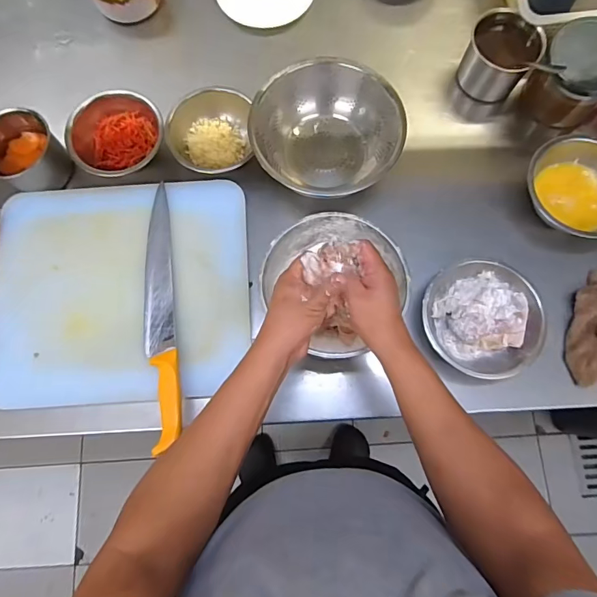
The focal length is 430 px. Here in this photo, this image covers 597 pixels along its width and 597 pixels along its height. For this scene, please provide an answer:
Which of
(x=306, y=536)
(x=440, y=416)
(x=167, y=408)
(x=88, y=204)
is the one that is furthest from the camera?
(x=88, y=204)

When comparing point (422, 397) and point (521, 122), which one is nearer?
point (422, 397)

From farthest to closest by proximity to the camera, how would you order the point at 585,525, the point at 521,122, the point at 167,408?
the point at 585,525, the point at 521,122, the point at 167,408

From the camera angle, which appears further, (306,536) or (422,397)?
(422,397)

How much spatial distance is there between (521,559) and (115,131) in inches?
31.49

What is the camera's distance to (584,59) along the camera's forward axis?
0.664m

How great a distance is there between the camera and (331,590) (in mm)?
296

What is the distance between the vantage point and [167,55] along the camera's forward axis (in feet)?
2.713

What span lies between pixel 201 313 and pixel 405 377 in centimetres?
32.7

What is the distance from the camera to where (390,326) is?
0.471 metres

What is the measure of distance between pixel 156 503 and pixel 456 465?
28.8 cm

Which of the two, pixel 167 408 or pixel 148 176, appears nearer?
pixel 167 408

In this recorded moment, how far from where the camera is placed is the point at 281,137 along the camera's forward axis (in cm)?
70.7

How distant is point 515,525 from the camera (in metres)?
0.385

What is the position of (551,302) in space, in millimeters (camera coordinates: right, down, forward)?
(405, 6, 691)

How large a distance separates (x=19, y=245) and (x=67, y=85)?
1.298 feet

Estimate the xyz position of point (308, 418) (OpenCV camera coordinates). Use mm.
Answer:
(15, 182, 656)

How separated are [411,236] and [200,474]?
0.520m

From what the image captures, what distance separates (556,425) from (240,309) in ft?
4.313

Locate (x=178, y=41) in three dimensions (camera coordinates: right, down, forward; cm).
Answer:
(-23.0, -49.3, 82.8)

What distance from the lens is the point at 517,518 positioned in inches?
15.26

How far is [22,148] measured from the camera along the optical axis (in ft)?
2.364

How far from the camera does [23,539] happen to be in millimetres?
1495
